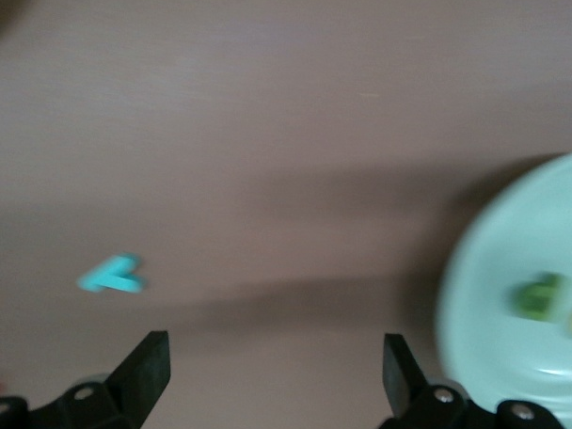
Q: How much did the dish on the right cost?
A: The photo doesn't show what the dish cost, so I can't tell.
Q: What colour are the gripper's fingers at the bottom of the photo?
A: Black.
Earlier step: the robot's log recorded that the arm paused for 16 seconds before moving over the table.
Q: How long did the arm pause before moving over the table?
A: It paused for 16 seconds.
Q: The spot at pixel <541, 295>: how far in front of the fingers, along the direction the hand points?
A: About 64 mm
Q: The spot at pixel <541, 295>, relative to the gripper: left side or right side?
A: Right
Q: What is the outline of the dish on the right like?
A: It has a rounded, curved edge, though part of it is out of view.
